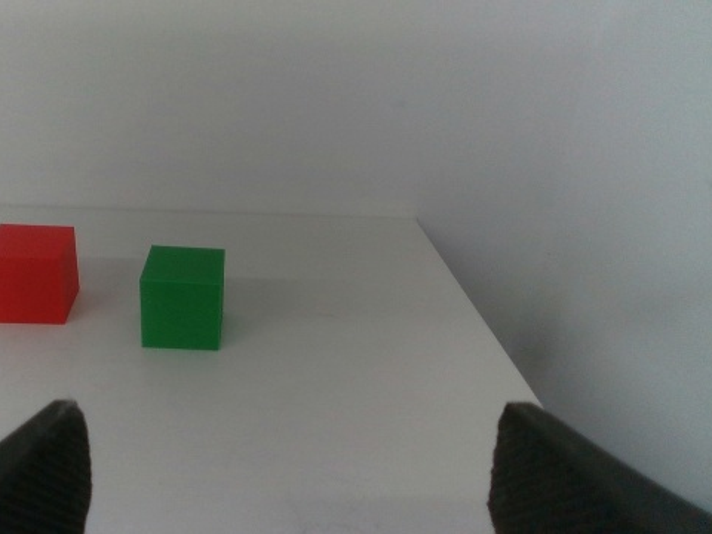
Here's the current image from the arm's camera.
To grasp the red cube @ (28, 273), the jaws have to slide left.
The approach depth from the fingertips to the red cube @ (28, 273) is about 31.0 cm.
